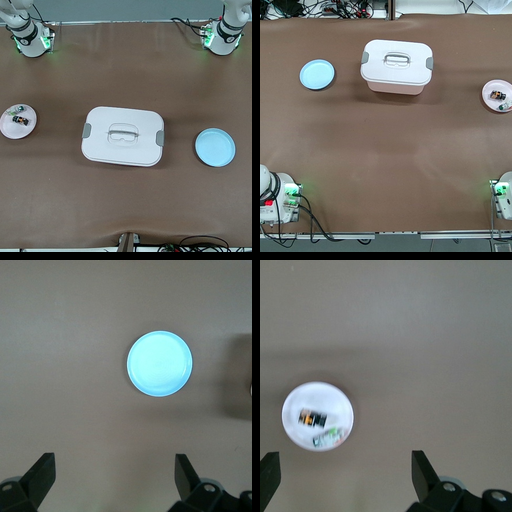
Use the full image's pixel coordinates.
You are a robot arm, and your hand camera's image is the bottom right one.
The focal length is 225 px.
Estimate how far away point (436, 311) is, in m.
0.549
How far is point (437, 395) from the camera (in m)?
0.591
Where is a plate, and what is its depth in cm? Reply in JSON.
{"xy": [292, 402], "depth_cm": 58.1}
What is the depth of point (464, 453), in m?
0.625
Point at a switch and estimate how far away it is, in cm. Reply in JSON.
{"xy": [311, 417], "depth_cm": 56.3}
